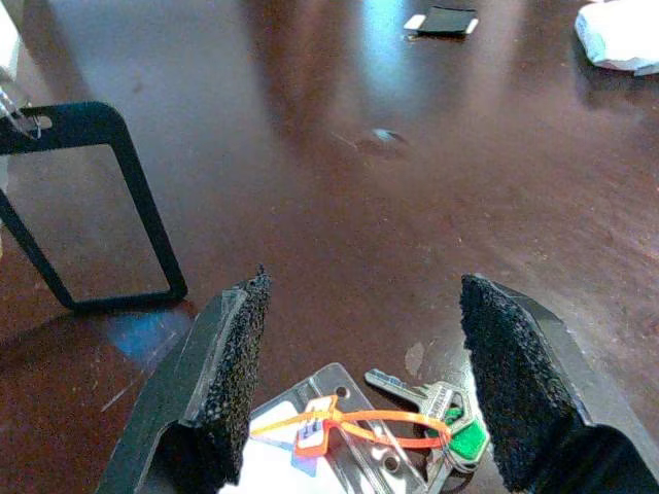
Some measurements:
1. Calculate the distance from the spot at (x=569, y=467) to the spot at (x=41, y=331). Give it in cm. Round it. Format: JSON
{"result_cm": 23}
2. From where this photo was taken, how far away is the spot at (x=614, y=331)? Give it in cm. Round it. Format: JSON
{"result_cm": 20}
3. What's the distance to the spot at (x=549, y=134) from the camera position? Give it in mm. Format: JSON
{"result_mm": 319}
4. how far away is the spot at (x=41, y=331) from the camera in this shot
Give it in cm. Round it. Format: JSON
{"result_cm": 21}
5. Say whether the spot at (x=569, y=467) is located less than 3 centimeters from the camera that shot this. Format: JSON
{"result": false}
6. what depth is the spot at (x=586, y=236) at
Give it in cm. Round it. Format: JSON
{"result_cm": 24}
